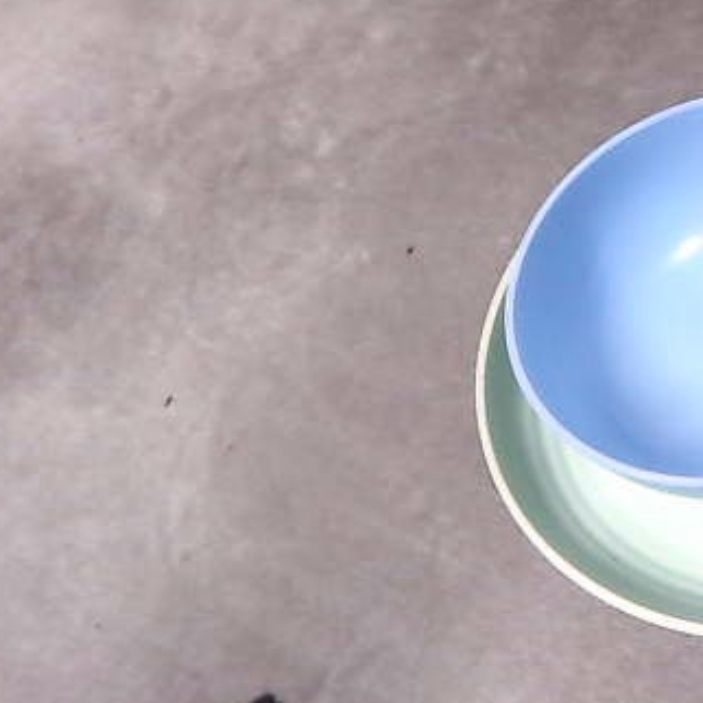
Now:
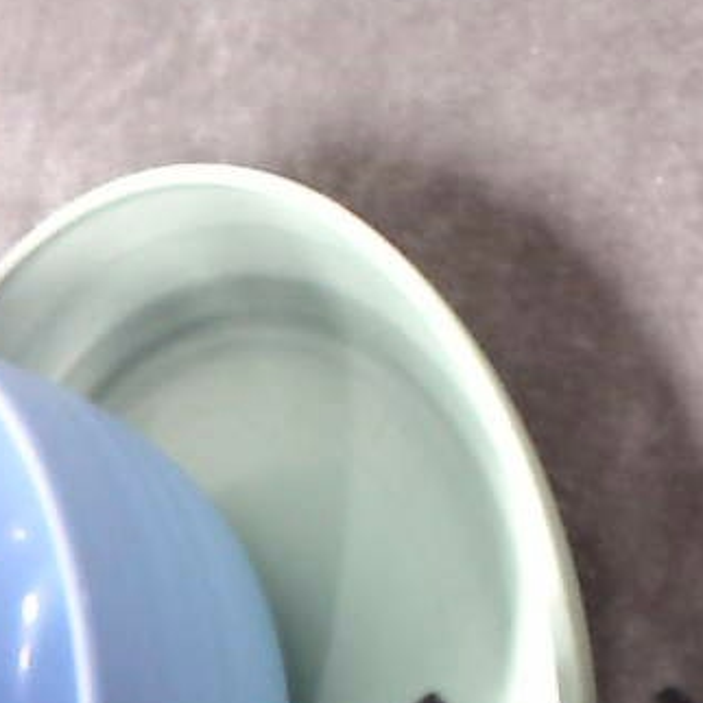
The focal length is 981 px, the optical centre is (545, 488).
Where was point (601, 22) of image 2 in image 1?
[687, 57]
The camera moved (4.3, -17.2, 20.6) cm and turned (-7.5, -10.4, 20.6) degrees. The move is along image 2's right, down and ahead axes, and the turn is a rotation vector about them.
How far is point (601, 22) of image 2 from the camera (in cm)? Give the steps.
In image 1: (687, 57)
Lens distortion: small
Corrected for the turn = (687, 57) rotated by (7.5, 10.4, -20.6) degrees = (683, -179)
Disparity in y = -179 - 22 = -201 px
Pixels from centre = -179 - 488 = -667 px
Depth = (focal length × move down - pixels from centre × move ahead) / disparity = (981 × (-17.2) - (-667) × 20.6) / (-201) = (-16873.2 - (-13740.2)) / (-201) = -3133 / (-201) = 15.6 cm
